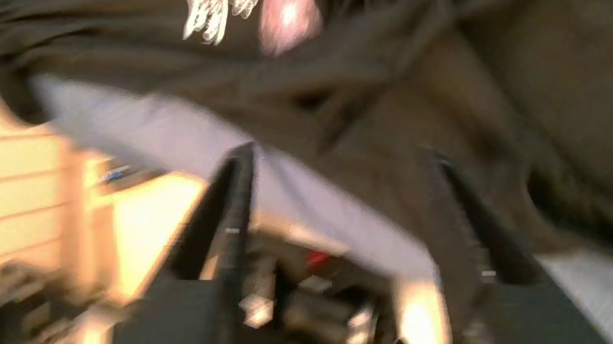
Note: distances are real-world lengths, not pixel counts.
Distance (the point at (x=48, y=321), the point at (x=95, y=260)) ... 0.997 m
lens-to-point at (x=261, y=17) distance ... 0.276 m
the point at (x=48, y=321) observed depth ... 0.593 m
